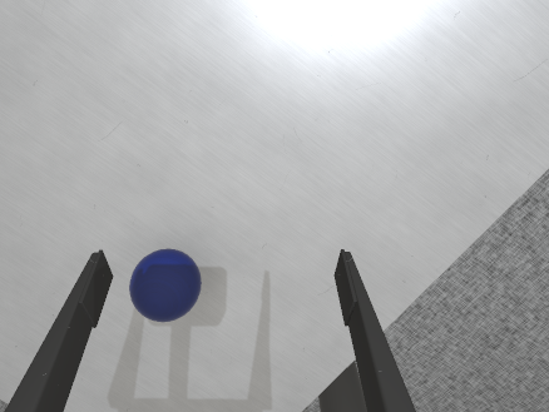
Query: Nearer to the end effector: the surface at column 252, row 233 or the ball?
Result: the ball
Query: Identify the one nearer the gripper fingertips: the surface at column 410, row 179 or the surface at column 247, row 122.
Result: the surface at column 247, row 122
